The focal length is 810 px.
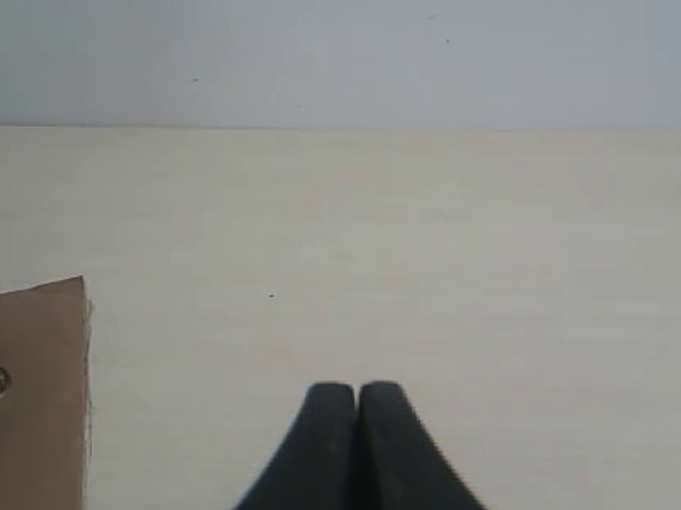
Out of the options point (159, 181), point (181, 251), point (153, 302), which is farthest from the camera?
point (159, 181)

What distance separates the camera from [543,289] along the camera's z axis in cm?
50.3

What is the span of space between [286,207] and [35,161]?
8.40 inches

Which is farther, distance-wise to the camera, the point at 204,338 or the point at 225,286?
the point at 225,286

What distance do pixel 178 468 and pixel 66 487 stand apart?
0.048 m

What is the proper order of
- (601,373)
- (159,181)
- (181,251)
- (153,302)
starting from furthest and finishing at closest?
(159,181) → (181,251) → (153,302) → (601,373)

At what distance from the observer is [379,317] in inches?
18.73

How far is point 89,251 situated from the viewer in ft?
1.752

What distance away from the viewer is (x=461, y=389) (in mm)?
425

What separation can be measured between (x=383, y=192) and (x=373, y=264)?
0.100 meters

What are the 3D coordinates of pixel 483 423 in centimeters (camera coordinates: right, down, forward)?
(7.1, 8.3, 40.4)

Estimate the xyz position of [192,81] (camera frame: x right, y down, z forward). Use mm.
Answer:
(-124, -146, 676)

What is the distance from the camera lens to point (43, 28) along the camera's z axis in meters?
0.650

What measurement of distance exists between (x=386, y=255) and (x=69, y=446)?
0.234m

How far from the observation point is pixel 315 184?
0.617 meters

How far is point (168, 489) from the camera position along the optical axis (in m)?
0.369

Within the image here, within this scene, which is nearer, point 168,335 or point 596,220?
point 168,335

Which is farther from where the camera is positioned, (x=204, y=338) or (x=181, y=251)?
(x=181, y=251)

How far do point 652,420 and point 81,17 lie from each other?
1.677ft

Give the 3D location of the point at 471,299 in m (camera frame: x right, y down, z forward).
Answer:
(0.080, 0.027, 0.492)

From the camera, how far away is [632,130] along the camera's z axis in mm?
701

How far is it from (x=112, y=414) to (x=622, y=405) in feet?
0.842

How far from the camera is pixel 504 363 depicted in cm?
44.3
